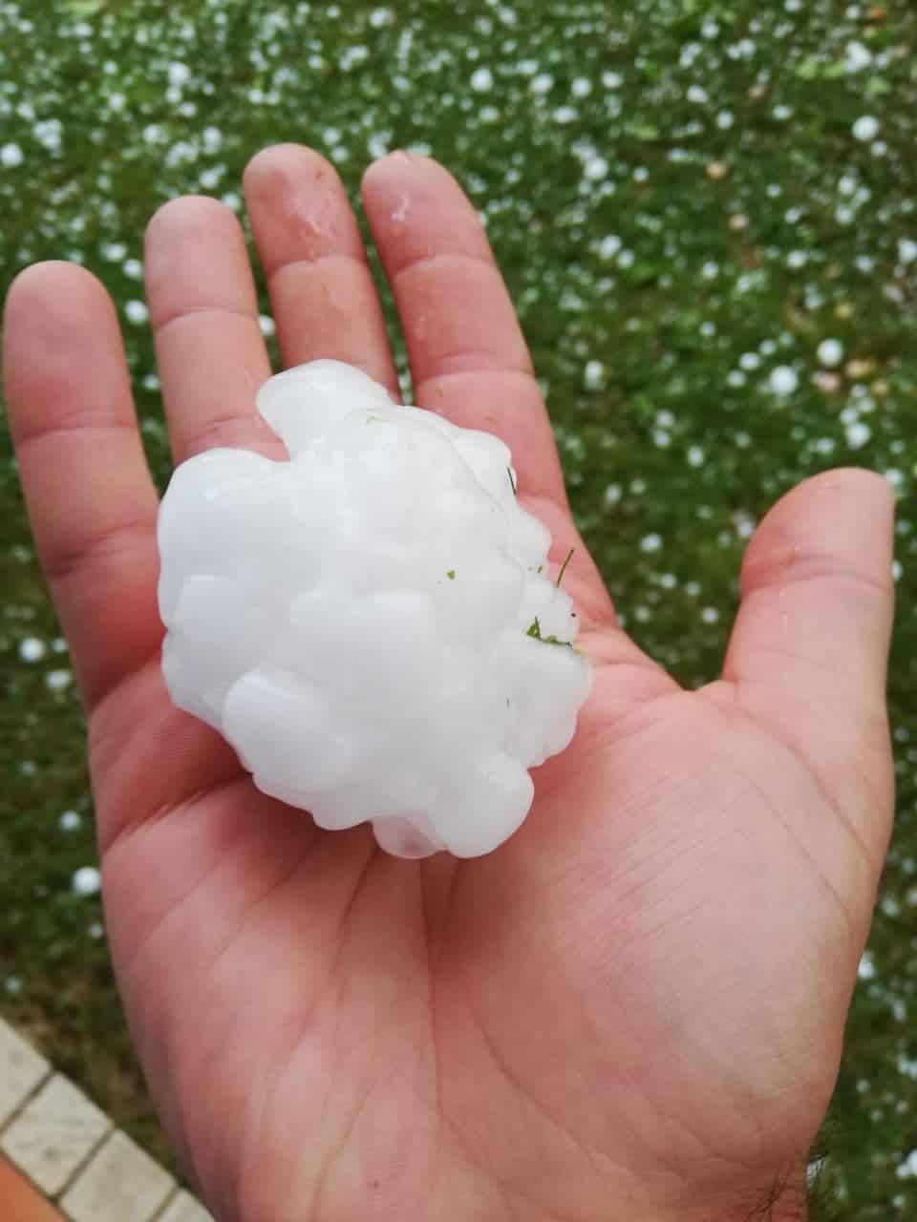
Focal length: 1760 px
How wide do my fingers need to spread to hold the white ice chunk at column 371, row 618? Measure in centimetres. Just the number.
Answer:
6
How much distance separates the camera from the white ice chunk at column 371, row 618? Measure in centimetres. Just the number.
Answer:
24
